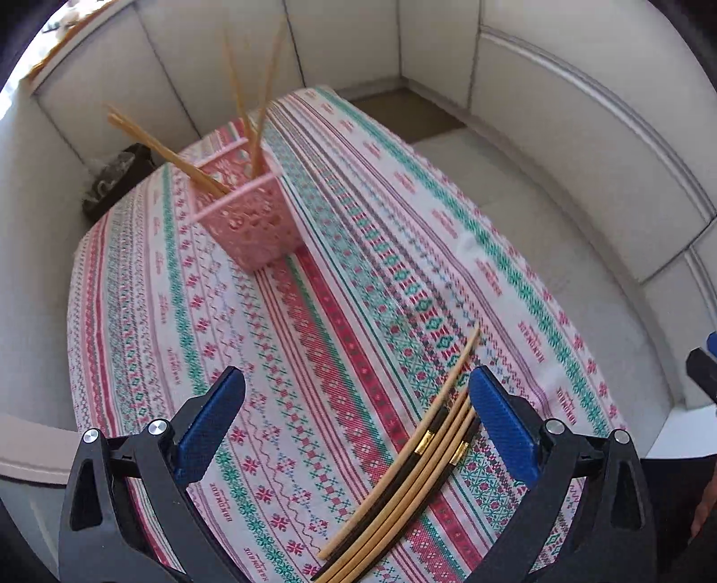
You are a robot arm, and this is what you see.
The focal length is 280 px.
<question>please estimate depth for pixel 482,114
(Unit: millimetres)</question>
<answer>664 millimetres</answer>
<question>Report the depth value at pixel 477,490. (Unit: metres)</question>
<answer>0.160 metres</answer>
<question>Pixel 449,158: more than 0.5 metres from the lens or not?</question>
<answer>yes</answer>
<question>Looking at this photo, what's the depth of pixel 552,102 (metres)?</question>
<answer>0.416 metres</answer>
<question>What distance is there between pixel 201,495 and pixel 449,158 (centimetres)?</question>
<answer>91.1 centimetres</answer>
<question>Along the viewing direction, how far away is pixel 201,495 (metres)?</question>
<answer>0.172 metres</answer>
